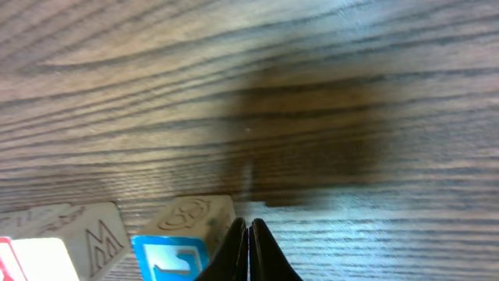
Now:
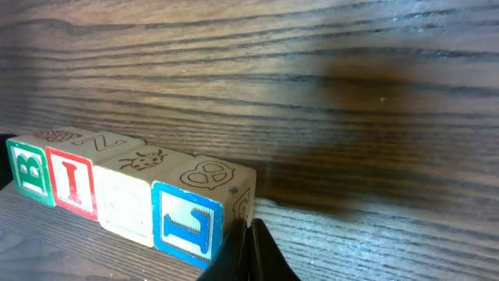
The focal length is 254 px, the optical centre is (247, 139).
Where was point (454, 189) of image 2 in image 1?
[319, 189]
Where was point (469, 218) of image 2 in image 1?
[335, 209]
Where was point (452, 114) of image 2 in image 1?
[299, 132]
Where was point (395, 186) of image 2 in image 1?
[279, 196]
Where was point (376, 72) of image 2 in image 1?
[238, 109]
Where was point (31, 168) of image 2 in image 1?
out of view
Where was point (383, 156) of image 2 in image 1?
[263, 173]
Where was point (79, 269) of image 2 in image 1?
out of view
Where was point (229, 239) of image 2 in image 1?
on the gripper
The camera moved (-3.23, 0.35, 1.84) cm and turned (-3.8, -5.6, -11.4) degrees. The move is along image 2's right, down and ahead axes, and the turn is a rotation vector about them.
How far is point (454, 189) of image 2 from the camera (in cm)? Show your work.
Match in image 1: (319, 189)
Lens distortion: small
With the camera's turn undone = (319, 189) rotated by (3.8, 5.6, 11.4) degrees = (335, 189)
Disparity in x = 335 − 454 = -119 px
Pixels from centre = 335 − 247 = 88 px
Depth = (focal length × move right − pixels from centre × move ahead) / disparity = (254 × (-3.23) − 88 × 1.84) / (-119) = (-820.42 − 161.92) / (-119) = -982.34 / (-119) = 8.3 cm
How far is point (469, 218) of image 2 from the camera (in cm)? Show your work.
Match in image 1: (335, 209)
Lens distortion: small
With the camera's turn undone = (335, 209) rotated by (3.8, 5.6, 11.4) degrees = (347, 212)
Disparity in x = 347 − 469 = -122 px
Pixels from centre = 347 − 247 = 100 px
Depth = (focal length × move right − pixels from centre × move ahead) / disparity = (254 × (-3.23) − 100 × 1.84) / (-122) = (-820.42 − 184) / (-122) = -1004.42 / (-122) = 8.2 cm
